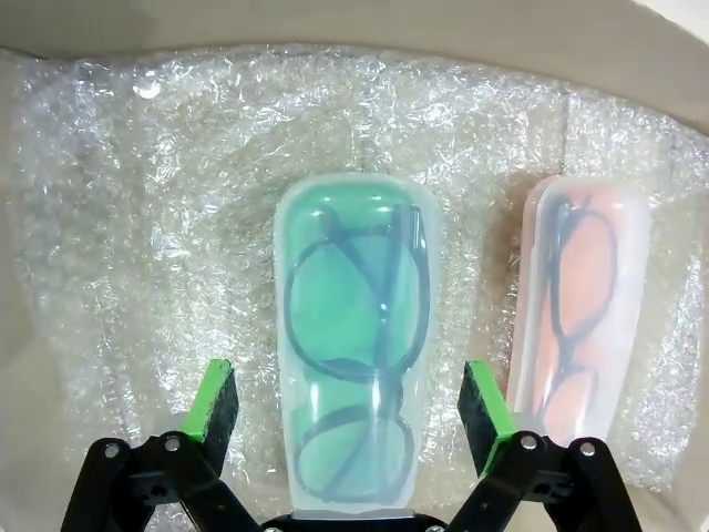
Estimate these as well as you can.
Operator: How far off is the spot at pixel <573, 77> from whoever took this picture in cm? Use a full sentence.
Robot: Relative to the camera, the spot at pixel <573, 77> sits at a depth of 13.6cm.
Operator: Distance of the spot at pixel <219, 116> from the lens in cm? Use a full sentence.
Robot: Relative to the camera, the spot at pixel <219, 116> sits at a depth of 14.3cm.
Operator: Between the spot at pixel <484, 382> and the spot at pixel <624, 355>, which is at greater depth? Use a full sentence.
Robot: Comparing the spot at pixel <484, 382> with the spot at pixel <624, 355>, the object at greater depth is the spot at pixel <624, 355>.
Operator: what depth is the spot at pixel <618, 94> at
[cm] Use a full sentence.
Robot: Along the camera's viewing axis, the spot at pixel <618, 94> is 14.3cm out.
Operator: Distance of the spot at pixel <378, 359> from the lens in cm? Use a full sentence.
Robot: In this image, the depth of the spot at pixel <378, 359> is roughly 14.5cm.
